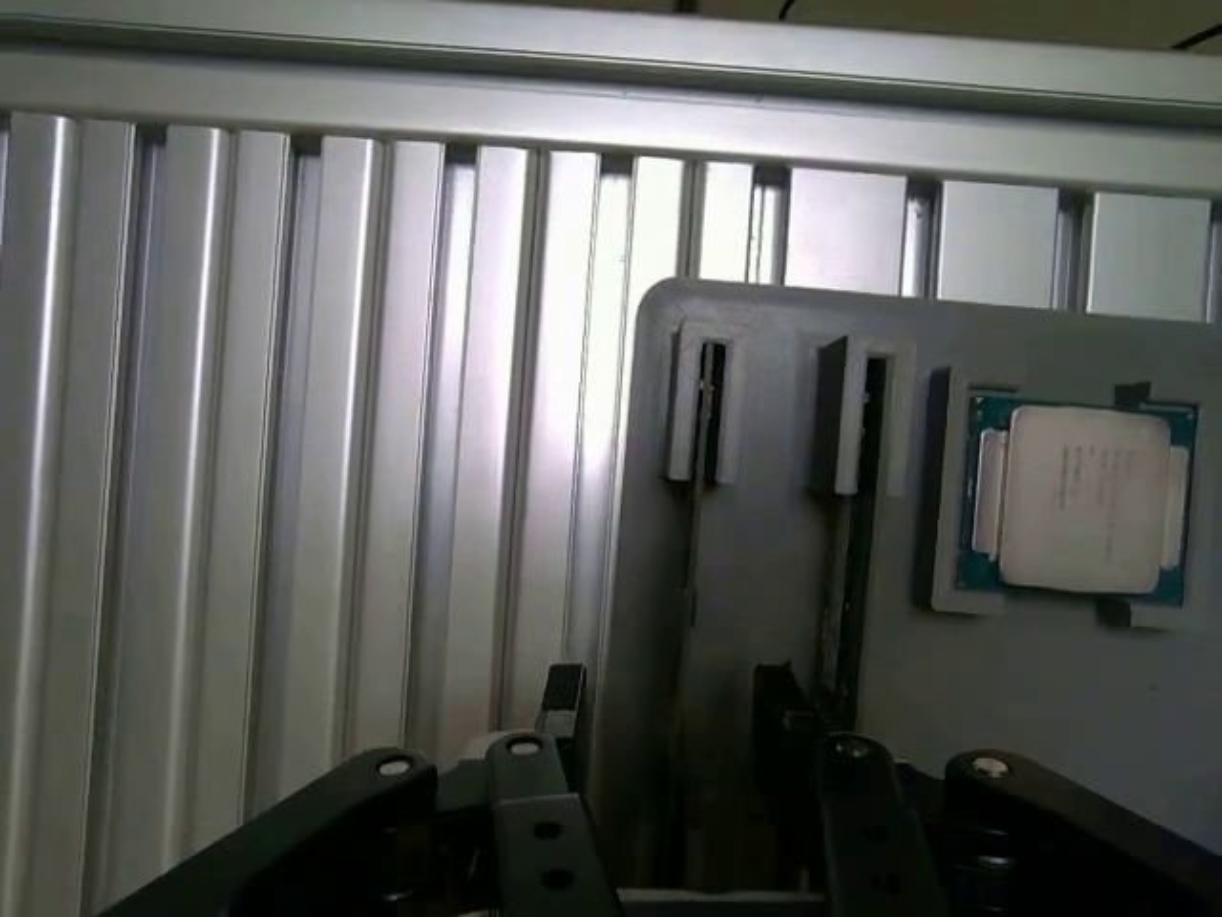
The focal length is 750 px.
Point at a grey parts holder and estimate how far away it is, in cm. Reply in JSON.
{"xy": [795, 449], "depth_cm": 18.5}
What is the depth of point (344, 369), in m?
0.19
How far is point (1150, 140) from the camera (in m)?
0.19
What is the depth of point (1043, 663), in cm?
18.3
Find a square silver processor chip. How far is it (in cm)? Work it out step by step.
Location: (1083, 505)
Opposite edges: (1078, 590), (1092, 409)
Size in the image = √((1092 - 1078)² + (590 - 409)²) = 182 px
Real size ≈ 4.2 cm
Distance = focal length · real size / size in the image = 750 · 4.2 / 182 = 17.3 cm
